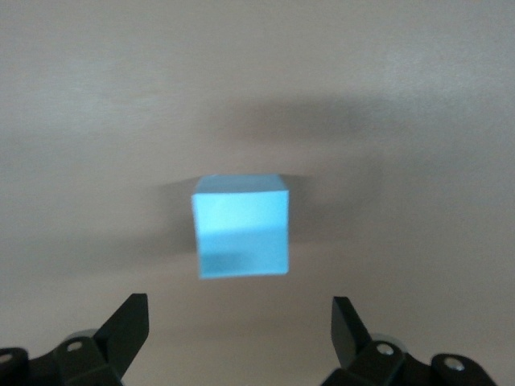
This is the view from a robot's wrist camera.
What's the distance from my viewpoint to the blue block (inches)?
8.2 inches
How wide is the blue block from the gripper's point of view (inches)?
2.5 inches
